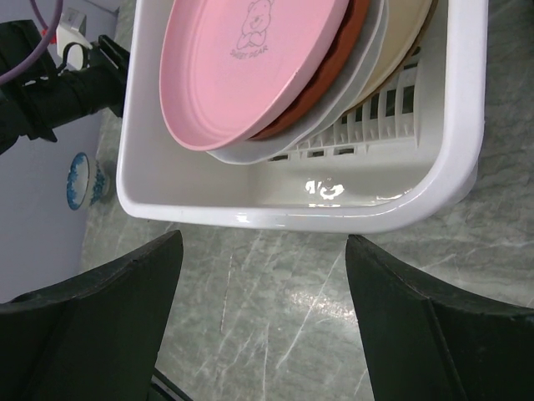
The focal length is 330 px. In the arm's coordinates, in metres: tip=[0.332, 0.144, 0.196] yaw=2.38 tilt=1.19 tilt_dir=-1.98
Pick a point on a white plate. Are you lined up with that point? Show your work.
White plate: pixel (249, 152)
Spot straight below the gripper: (408, 248)
Offset right in the image: about -0.062 m
Offset up in the image: about 0.068 m
Image right, in the arm's axes = (cos(yaw), sin(yaw)) = (cos(2.38), sin(2.38)) = (-0.724, 0.690)
Image up, in the arm's axes = (-sin(yaw), cos(yaw)) = (-0.690, -0.724)
Move = offset right * image right + offset up * image up = -0.062 * (-0.724, 0.690) + 0.068 * (-0.690, -0.724) = (-0.002, -0.092) m
New position = tip + move = (0.332, 0.144) + (-0.002, -0.092) = (0.330, 0.052) m
Distance to move = sqrt((-0.002)^2 + (-0.092)^2) = 0.092 m
Lined up (within 0.02 m)? 0.092 >= 0.02, so no
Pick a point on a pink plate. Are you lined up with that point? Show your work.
Pink plate: pixel (239, 58)
Spot straight below the gripper: (408, 248)
Offset right in the image: about -0.062 m
Offset up in the image: about 0.137 m
Image right, in the arm's axes = (cos(yaw), sin(yaw)) = (cos(2.38), sin(2.38)) = (-0.724, 0.690)
Image up, in the arm's axes = (-sin(yaw), cos(yaw)) = (-0.690, -0.724)
Move = offset right * image right + offset up * image up = -0.062 * (-0.724, 0.690) + 0.137 * (-0.690, -0.724) = (-0.050, -0.142) m
New position = tip + move = (0.332, 0.144) + (-0.050, -0.142) = (0.282, 0.002) m
Distance to move = sqrt((-0.050)^2 + (-0.142)^2) = 0.151 m
Lined up (within 0.02 m)? 0.151 >= 0.02, so no
